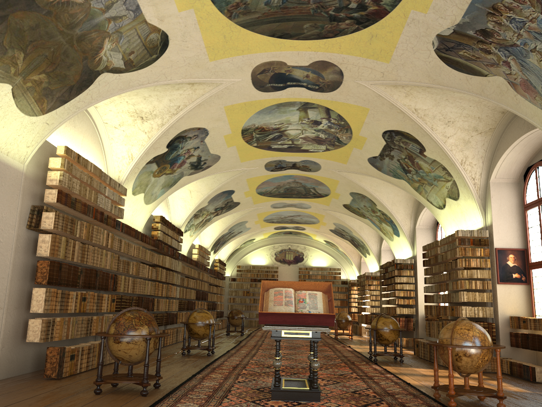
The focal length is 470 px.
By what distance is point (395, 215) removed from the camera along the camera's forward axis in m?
21.2

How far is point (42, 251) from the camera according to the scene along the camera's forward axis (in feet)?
31.6

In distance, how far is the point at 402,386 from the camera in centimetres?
951

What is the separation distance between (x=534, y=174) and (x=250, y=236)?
25.1 metres

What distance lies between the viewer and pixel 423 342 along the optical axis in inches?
602

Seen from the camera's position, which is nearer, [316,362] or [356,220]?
[316,362]

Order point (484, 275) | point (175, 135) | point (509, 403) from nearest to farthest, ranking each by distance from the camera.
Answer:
point (509, 403) → point (484, 275) → point (175, 135)

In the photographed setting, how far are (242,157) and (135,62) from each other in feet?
27.9

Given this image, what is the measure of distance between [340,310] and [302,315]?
30.6 meters

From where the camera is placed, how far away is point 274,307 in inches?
305

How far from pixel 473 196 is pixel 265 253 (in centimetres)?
2644

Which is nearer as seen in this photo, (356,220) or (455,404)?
(455,404)

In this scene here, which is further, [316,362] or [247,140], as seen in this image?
[247,140]

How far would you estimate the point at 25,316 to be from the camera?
32.1ft

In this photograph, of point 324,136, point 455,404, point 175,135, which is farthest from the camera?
point 324,136

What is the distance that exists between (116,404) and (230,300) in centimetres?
3078

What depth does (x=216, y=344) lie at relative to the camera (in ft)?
62.6

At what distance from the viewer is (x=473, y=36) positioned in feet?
29.5

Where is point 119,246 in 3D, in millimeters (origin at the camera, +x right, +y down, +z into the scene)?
(-4321, 947, 13373)

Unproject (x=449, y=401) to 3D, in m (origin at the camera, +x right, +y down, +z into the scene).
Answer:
(2.91, 3.07, 7.65)

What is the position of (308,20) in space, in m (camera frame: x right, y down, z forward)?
(0.79, -4.08, 9.98)

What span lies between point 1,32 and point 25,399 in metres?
5.73

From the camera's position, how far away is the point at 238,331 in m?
25.1
